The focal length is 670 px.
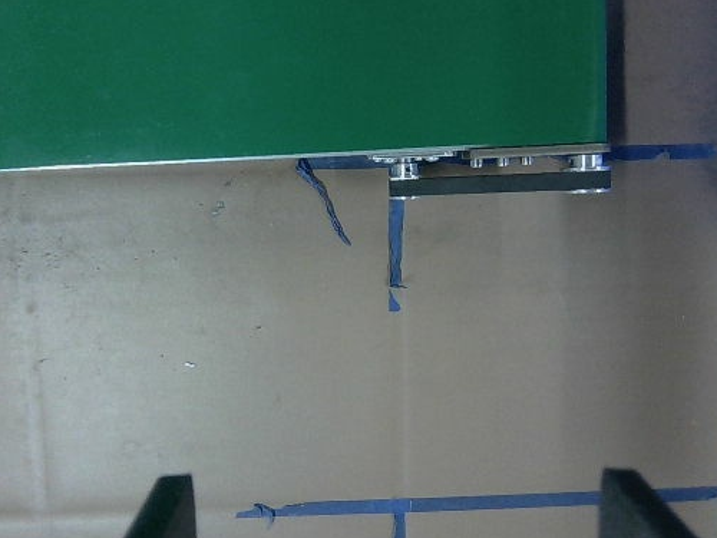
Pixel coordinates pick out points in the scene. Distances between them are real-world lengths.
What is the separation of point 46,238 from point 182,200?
9.4cm

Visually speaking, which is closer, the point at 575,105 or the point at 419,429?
the point at 575,105

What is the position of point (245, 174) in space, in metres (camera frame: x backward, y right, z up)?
(-0.437, -0.074, 0.063)

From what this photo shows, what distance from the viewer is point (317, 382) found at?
1.509 feet

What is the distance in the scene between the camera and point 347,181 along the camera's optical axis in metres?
0.440

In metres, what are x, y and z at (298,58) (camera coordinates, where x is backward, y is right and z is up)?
(-0.361, -0.033, 0.116)

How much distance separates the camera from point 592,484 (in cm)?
47.9

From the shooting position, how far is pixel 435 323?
457 millimetres

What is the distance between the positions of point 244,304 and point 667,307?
0.947ft

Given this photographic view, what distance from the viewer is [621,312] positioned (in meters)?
0.461

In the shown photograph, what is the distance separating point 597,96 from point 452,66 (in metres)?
0.082

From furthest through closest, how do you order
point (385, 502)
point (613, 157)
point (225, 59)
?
point (385, 502), point (613, 157), point (225, 59)

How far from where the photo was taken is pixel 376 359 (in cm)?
45.9

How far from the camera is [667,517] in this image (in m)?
0.125

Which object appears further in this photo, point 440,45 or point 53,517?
point 53,517

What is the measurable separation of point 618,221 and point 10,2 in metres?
0.393

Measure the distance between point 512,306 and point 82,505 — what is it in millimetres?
329

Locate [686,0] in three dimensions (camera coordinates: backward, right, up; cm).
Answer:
(-43.2, 21.3, 17.5)

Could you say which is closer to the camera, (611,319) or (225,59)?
(225,59)

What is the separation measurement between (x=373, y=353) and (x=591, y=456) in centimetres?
17.1

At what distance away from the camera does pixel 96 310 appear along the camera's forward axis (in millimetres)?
446

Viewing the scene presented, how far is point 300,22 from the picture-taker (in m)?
0.359

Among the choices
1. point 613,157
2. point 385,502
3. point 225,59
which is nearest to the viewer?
point 225,59
